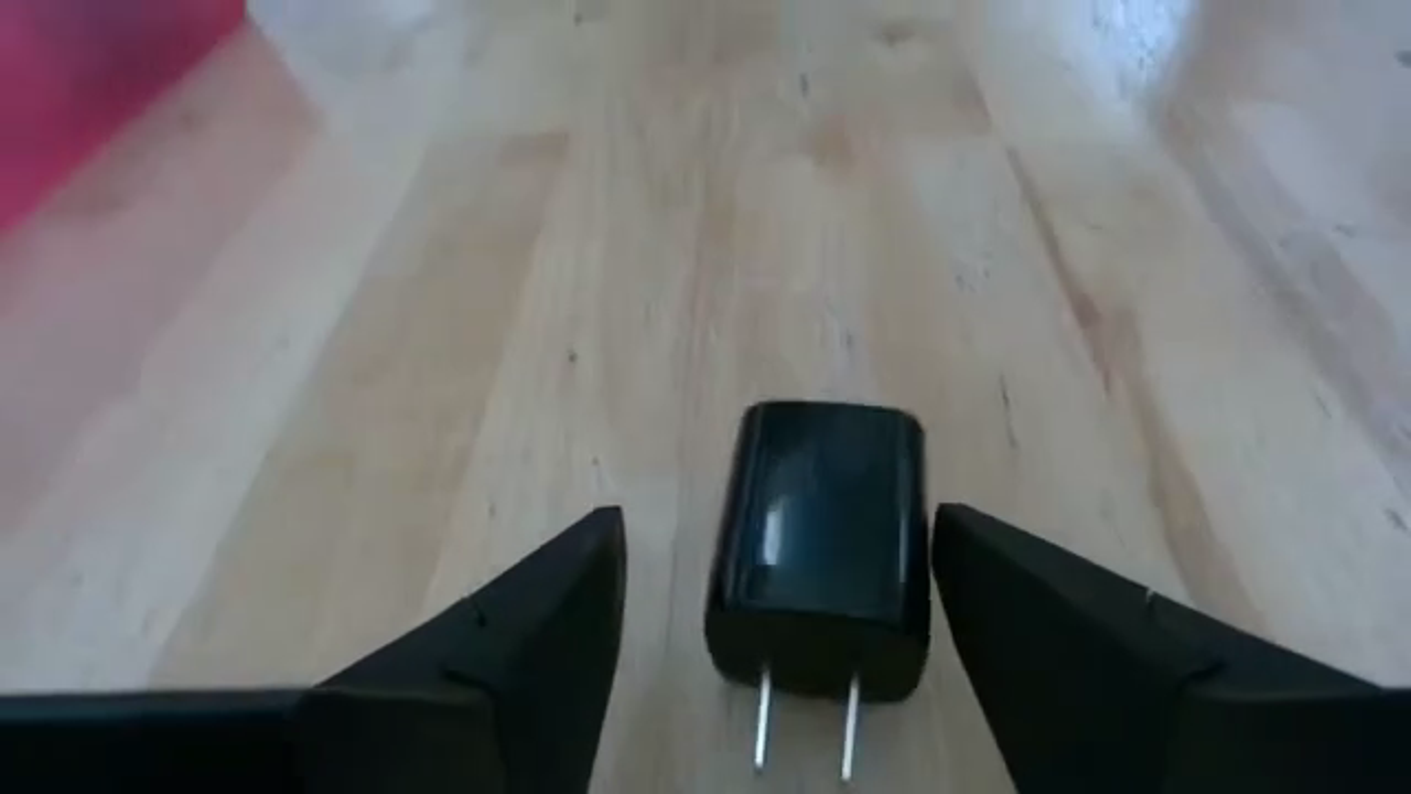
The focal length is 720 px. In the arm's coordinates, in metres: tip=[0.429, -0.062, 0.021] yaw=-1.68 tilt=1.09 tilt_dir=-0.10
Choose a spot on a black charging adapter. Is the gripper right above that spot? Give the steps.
Black charging adapter: at (821, 541)
Spot straight below the gripper: (776, 530)
Gap right in the picture ≈ 0.006 m
Gap up in the picture ≈ -0.005 m
Picture right, in the arm's axes = (cos(yaw), sin(yaw)) = (cos(-1.68), sin(-1.68)) = (-0.109, -0.994)
Picture up, in the arm's axes = (-sin(yaw), cos(yaw)) = (0.994, -0.109)
Move = gap right · picture right + gap up · picture up = 0.006 · (-0.109, -0.994) + (-0.005) · (0.994, -0.109) = (-0.006, -0.005) m
Goal = tip + move = (0.429, -0.062) + (-0.006, -0.005) = (0.423, -0.067) m
Length of the move = √((-0.006)² + (-0.005)²) = 0.008 m
Lined up (within 0.02 m)? 0.008 < 0.02, so yes
